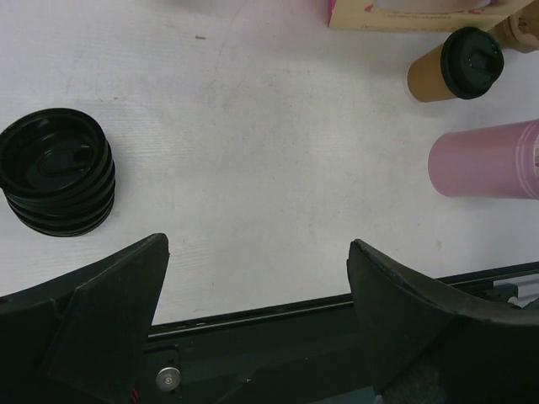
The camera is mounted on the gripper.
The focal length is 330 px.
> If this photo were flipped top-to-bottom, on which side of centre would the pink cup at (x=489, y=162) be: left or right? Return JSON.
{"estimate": "right"}
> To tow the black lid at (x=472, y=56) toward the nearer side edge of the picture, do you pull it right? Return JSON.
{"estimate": "yes"}
